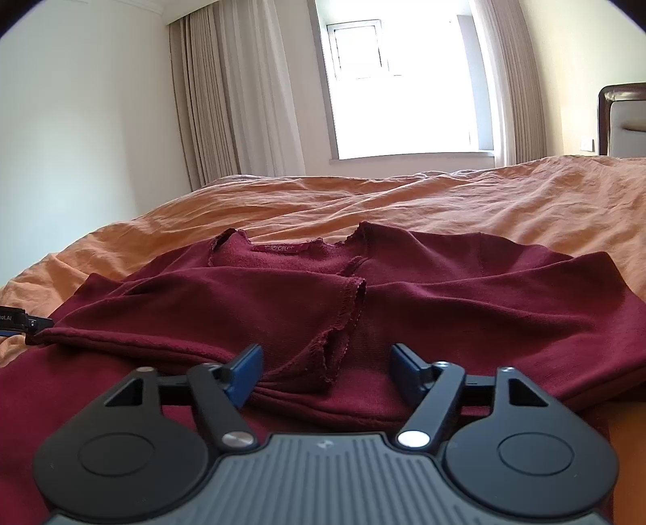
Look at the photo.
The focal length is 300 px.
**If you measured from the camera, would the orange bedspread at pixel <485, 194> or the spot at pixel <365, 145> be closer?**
the orange bedspread at pixel <485, 194>

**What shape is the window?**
Roughly rectangular

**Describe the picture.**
A robot gripper faces a dark red garment lying on a bed with an orange cover, with a bright window and curtains in the background.

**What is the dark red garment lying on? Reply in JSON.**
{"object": "dark red garment", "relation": "on", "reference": "bed with orange cover"}

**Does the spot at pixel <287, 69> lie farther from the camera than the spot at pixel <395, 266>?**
yep

